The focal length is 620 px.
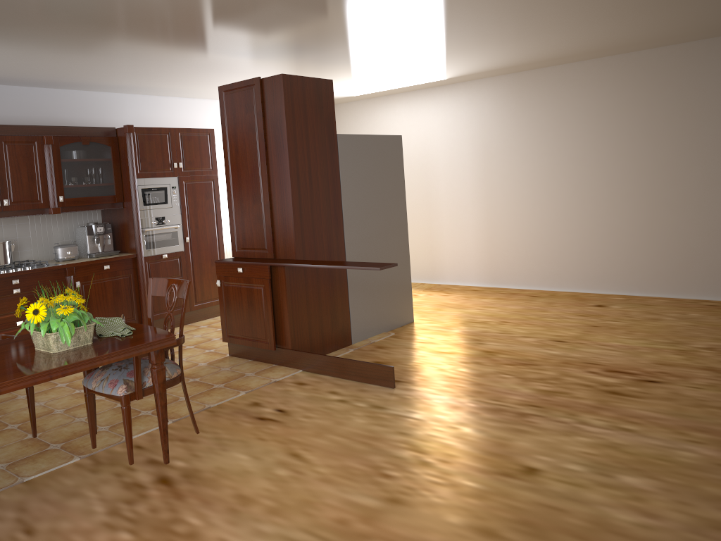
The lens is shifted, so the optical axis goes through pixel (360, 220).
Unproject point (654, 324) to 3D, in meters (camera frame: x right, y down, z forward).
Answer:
(2.45, 0.87, 5.20)

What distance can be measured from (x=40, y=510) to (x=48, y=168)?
345cm

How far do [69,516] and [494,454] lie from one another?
194cm

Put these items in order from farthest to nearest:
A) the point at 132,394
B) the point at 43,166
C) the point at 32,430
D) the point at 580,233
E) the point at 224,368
the point at 580,233
the point at 43,166
the point at 224,368
the point at 32,430
the point at 132,394

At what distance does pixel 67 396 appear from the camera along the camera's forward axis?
4.34 meters

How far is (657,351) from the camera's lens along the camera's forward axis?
4.45 metres

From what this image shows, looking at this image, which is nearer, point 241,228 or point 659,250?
point 241,228

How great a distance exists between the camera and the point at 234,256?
5126 mm

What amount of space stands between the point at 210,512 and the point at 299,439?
76 centimetres

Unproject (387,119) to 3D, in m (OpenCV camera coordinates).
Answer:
(0.36, -1.33, 8.17)

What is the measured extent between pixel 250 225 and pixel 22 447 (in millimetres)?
2177

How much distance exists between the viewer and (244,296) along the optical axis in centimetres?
483

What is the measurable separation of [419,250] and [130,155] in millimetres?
3784

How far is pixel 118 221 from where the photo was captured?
612 cm

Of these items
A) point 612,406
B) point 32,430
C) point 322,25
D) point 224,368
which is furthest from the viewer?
point 224,368

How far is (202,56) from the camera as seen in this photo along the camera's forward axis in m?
5.03

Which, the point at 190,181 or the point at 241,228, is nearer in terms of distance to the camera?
the point at 241,228

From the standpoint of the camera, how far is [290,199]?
468 cm

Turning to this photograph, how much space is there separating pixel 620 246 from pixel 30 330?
564cm

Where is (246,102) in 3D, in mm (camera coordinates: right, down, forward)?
(-887, -922, 4857)

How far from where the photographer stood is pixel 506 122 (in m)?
7.12

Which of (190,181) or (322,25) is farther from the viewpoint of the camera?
(190,181)

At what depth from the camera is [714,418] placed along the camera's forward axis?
128 inches
